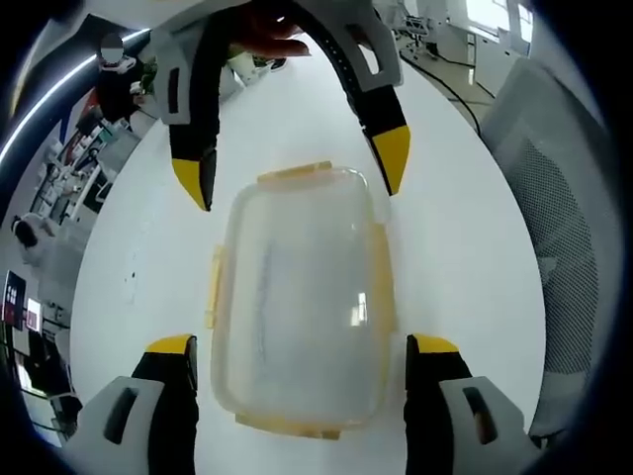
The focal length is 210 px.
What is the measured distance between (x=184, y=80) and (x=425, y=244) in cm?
21.9

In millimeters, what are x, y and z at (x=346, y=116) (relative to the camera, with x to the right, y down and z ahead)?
(55, -198, 294)

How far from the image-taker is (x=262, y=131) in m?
0.338

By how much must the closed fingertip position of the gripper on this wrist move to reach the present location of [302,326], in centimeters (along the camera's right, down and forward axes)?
(-0.7, 2.7, 5.2)

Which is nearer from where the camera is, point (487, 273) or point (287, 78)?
point (487, 273)

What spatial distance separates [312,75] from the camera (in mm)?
421

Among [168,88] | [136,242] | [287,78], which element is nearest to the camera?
[168,88]

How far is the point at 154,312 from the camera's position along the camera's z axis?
0.765 feet

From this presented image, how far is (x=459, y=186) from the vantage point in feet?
0.626

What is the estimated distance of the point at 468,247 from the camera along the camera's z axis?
16.2 centimetres

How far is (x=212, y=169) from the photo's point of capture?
11.9cm

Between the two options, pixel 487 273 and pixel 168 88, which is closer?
pixel 168 88

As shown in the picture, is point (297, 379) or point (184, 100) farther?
point (297, 379)

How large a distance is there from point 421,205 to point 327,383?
194 millimetres

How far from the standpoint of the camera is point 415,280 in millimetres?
167

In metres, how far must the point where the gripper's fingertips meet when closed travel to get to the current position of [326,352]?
0.061

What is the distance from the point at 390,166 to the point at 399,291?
0.110 m

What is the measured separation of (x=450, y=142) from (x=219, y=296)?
353mm

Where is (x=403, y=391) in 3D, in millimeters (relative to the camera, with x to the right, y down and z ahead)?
(75, 125, 127)

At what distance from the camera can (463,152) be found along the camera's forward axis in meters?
0.207

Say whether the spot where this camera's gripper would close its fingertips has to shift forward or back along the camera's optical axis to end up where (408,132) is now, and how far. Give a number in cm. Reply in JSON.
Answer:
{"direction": "back", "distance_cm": 3.3}

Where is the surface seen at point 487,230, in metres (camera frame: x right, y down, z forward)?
(0.182, -0.010, 0.162)

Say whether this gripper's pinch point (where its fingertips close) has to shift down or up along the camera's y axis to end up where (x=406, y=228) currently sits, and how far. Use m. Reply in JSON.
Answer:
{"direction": "up", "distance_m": 0.062}

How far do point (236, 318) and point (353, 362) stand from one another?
4.73 inches

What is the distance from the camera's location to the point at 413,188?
0.677 ft

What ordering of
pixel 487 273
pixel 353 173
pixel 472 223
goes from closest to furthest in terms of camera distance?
pixel 487 273, pixel 472 223, pixel 353 173
